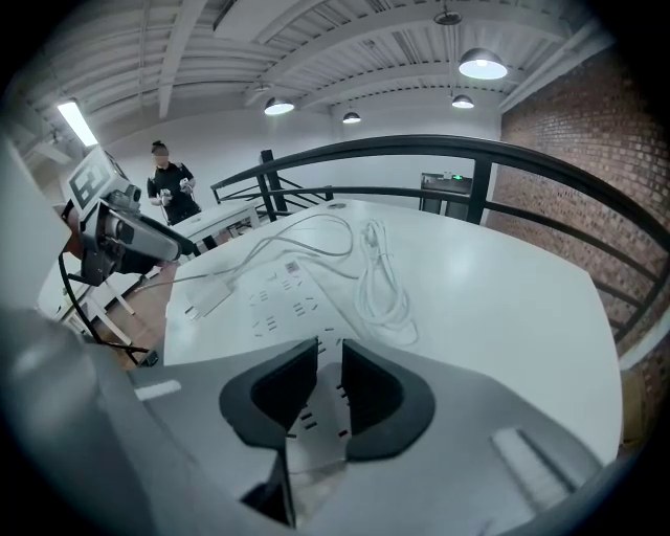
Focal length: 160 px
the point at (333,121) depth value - 168.5 inches
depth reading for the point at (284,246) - 12.5 inches
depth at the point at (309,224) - 15.9 inches
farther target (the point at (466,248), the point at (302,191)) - the point at (302,191)
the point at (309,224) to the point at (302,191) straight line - 28.8 inches
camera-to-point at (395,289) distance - 6.6 inches
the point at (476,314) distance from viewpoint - 5.1 inches
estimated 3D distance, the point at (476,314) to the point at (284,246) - 13.0 inches
